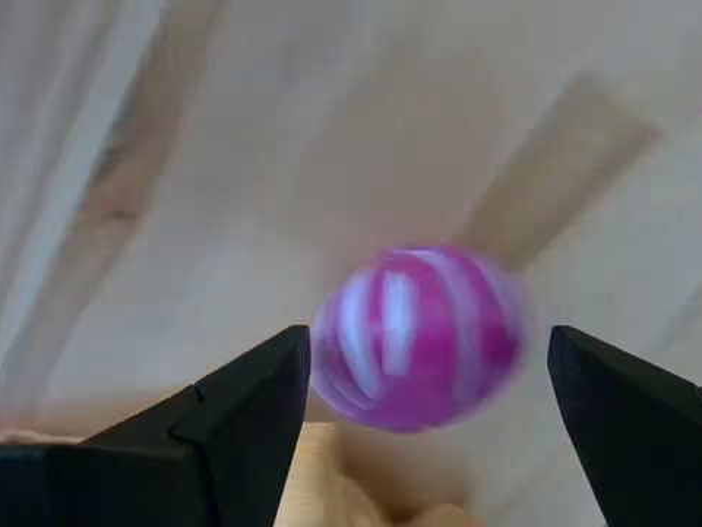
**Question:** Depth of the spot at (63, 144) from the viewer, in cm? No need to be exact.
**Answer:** about 13 cm

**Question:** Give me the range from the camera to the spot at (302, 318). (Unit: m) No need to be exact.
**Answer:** about 0.15 m

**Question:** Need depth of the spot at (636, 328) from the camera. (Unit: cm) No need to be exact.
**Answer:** about 16 cm

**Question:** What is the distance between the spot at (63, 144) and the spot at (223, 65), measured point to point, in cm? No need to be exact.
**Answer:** about 5 cm

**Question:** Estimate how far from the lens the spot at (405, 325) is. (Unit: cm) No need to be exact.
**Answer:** about 11 cm

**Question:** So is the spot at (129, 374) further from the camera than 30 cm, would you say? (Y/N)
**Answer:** N

